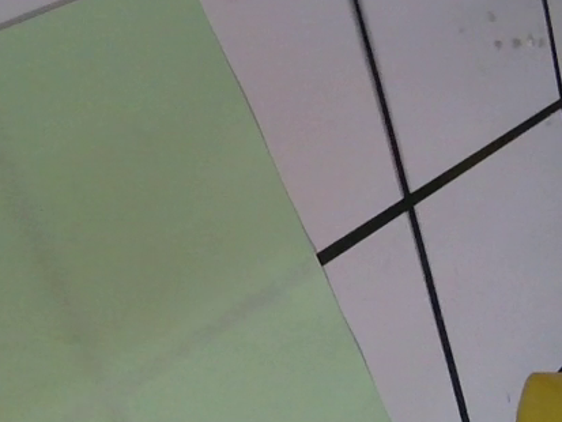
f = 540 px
Out of the spot at 496,400 and the spot at 37,242, which is closer in?
=> the spot at 37,242
From the camera, how far is the spot at 187,113, in cm?
=> around 12 centimetres
Can you tell how far the spot at 530,60 is from the camera, in cm?
=> around 20 centimetres
How far does the camera sit from the spot at 147,334, in cm?
=> around 11 centimetres
how far away is the spot at 551,263 from the camera in this shot
[cm]
=> around 21 centimetres
